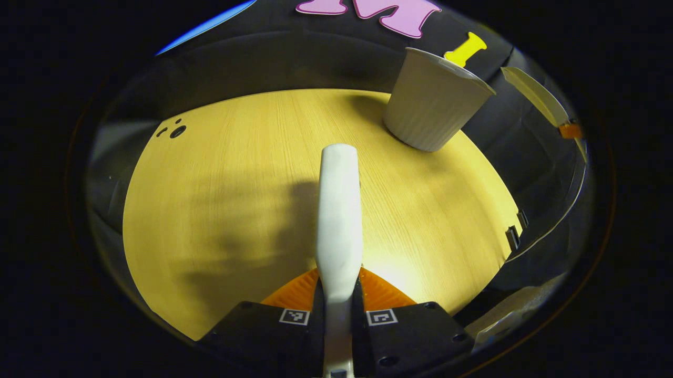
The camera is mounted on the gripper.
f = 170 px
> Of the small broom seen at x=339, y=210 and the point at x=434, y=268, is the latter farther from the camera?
Yep
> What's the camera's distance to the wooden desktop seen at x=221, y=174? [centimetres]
23.7cm
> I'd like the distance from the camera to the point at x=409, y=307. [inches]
2.7in
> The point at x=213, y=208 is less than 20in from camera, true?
Yep
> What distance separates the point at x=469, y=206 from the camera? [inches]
11.9in
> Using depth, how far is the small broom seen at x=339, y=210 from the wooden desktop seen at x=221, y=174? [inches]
9.2in
